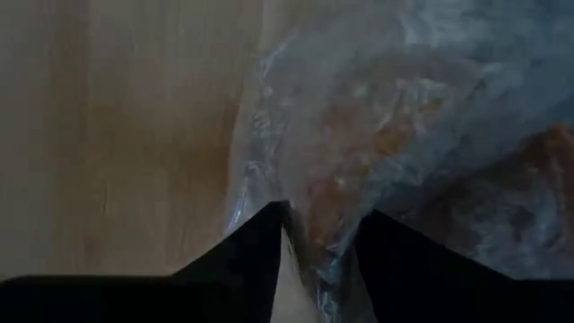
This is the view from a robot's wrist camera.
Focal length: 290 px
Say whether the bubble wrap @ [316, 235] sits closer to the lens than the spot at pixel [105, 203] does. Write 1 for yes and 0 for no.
1
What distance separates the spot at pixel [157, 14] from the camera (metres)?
0.145 m
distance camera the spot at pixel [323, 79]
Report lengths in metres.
0.126 m
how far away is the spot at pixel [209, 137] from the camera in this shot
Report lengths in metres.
0.158 m
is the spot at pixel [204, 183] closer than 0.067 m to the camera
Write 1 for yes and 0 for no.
0
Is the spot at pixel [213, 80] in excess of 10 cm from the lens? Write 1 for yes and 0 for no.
1
